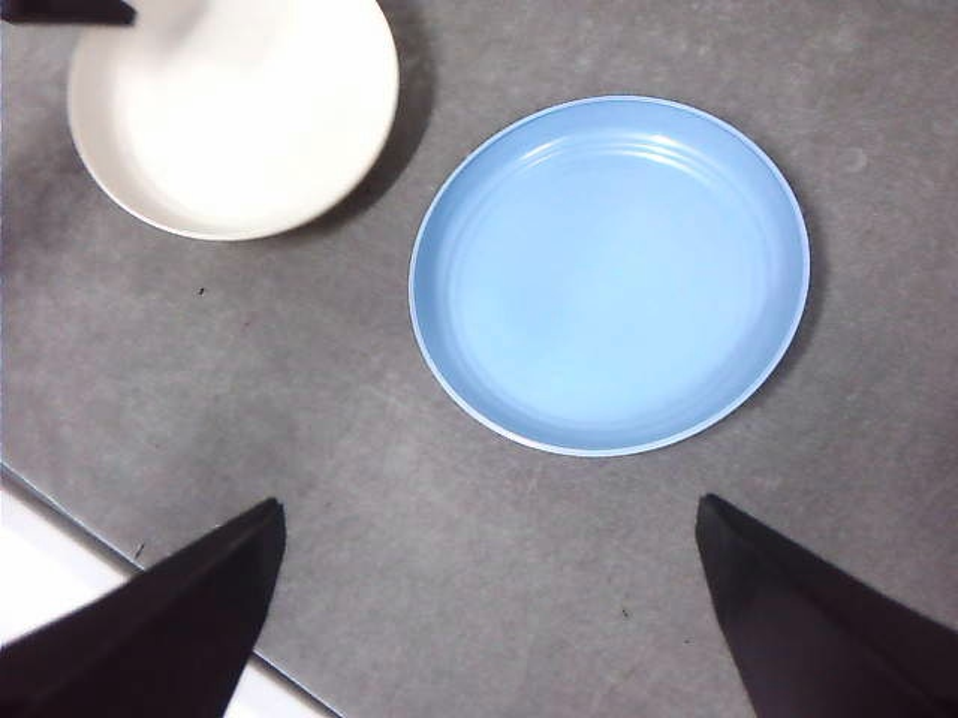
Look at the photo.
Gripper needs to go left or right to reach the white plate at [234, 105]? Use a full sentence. With the gripper as reference, the white plate at [234, 105] sits to the left.
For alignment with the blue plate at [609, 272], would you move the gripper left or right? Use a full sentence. Aligning the TCP with the blue plate at [609, 272] requires a shift to the right.
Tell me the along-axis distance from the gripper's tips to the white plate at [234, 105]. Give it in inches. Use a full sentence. Moving straight along its axis, the tool tip reaches the level of the white plate at [234, 105] after 15.0 in.
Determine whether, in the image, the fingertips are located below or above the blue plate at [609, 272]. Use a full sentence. The fingertips appear below the blue plate at [609, 272] in the image.
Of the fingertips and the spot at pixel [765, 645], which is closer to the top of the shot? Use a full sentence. The fingertips are closer to the top edge than the spot at pixel [765, 645].
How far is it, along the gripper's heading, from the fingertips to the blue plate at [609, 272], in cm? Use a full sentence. Looking down the gripper's axis, the fingertips are behind the blue plate at [609, 272] by 24.9 cm.
